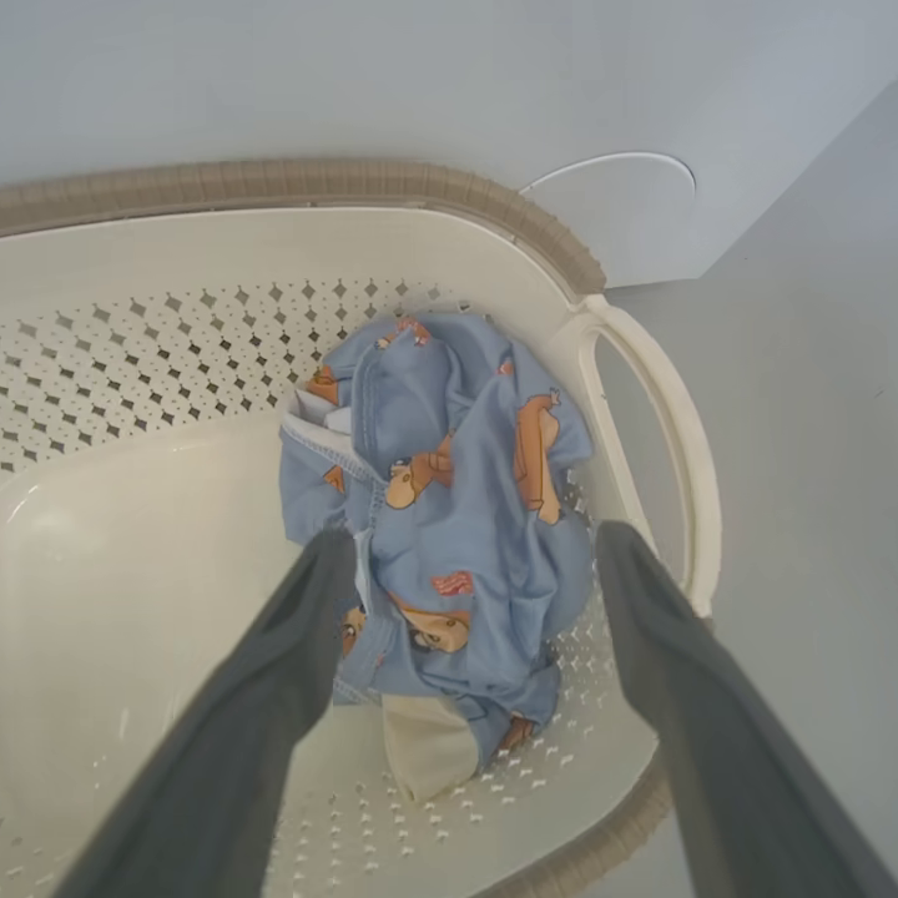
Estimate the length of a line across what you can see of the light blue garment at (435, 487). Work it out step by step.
True size ≈ 14.8 cm
Edges: (435, 316), (435, 694)
Size in pixels = 694 - 316 = 378 px
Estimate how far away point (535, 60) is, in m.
0.187
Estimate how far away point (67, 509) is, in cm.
29.8
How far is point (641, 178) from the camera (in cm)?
26.0
